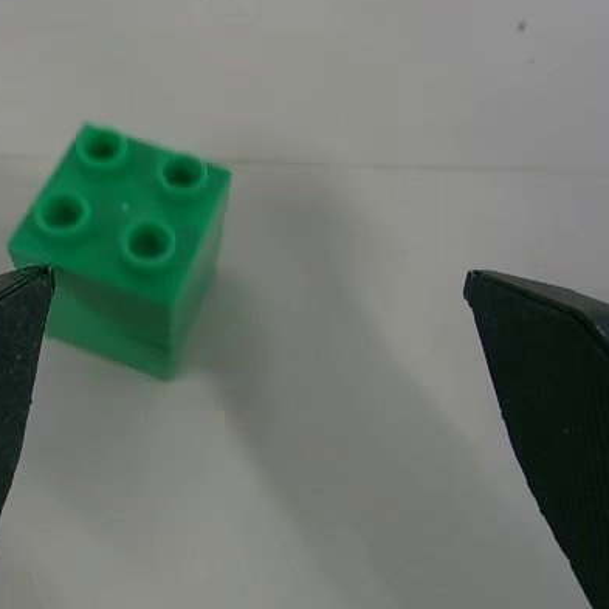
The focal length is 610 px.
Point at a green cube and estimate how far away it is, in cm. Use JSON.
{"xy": [126, 220], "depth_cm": 12.2}
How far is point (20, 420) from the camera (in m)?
0.085
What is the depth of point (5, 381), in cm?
7.9
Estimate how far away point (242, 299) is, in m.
0.155
